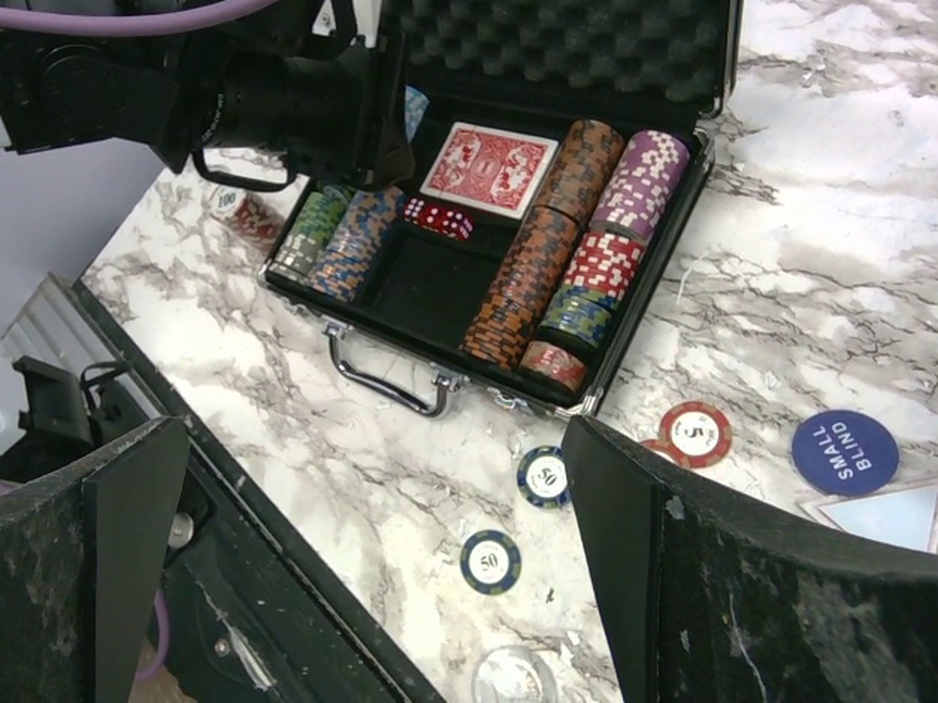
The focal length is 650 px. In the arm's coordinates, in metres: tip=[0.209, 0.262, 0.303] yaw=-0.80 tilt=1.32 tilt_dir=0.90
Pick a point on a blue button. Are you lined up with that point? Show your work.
Blue button: at (844, 452)
Where the gripper would land, going straight down: (601, 554)
Error right in the picture ≈ 0.136 m
Error up in the picture ≈ 0.044 m
Picture right, in the arm's axes = (cos(yaw), sin(yaw)) = (cos(-0.80), sin(-0.80)) = (0.697, -0.717)
Picture up, in the arm's axes = (-sin(yaw), cos(yaw)) = (0.717, 0.697)
Move = error right · picture right + error up · picture up = 0.136 · (0.697, -0.717) + 0.044 · (0.717, 0.697) = (0.126, -0.067) m
Target = tip + move = (0.209, 0.262) + (0.126, -0.067) = (0.335, 0.195) m
Length of the move = √(0.126² + (-0.067)²) = 0.143 m
Lined up (within 0.02 m)? 0.143 ≥ 0.02, so no
